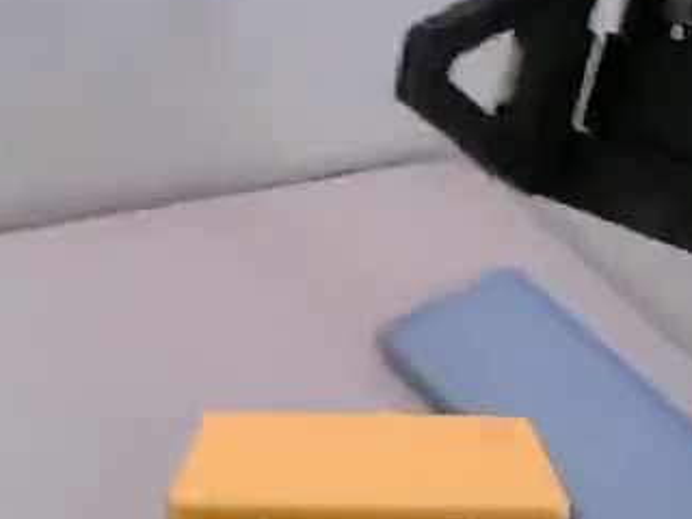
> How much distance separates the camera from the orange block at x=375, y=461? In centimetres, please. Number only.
7.6
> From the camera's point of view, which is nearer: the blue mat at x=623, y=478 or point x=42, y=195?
point x=42, y=195
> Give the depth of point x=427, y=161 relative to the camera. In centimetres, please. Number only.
96.6
